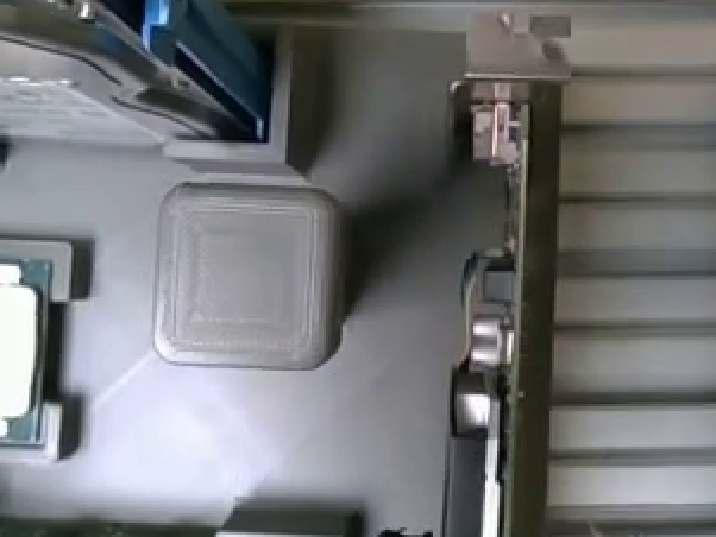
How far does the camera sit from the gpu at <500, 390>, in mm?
That's 211 mm.
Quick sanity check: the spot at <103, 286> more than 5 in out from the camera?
Yes.
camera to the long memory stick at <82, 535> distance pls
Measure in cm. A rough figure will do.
It's 28 cm away.
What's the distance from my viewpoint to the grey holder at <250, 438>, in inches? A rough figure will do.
11 in from the camera.
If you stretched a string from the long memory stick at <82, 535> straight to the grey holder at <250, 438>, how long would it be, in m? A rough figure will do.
roughly 0.05 m
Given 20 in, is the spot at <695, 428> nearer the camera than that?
Yes.
